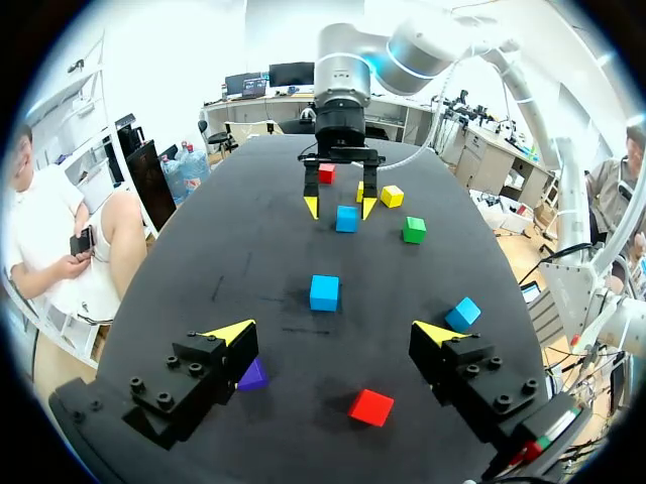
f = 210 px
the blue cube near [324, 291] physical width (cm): 3.0
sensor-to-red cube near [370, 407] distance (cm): 14.5
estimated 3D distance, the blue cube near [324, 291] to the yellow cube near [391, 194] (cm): 23.9
